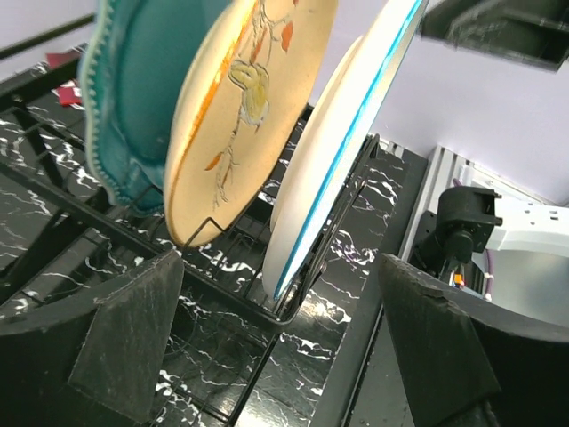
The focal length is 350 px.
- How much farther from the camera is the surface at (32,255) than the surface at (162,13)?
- about 179 millimeters
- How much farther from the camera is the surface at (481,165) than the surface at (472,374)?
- about 674 millimeters
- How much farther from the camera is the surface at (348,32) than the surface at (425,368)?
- about 577 millimeters
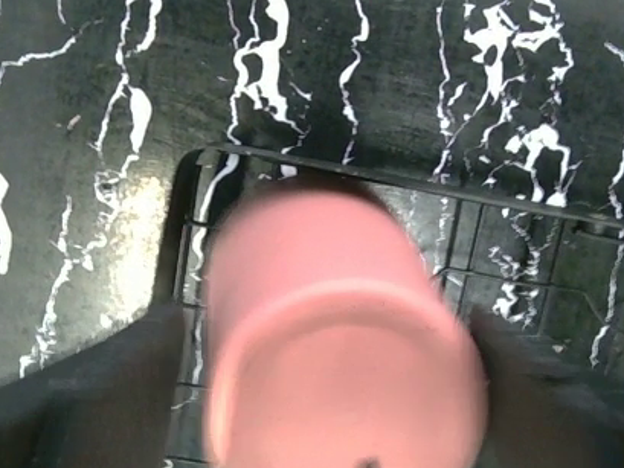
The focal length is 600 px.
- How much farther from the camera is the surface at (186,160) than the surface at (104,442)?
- about 171 millimeters
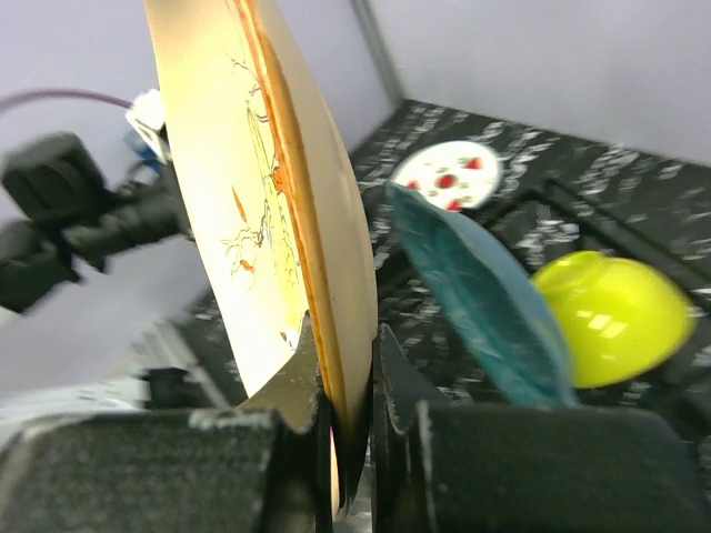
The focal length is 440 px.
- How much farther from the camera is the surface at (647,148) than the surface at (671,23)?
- about 154 millimeters
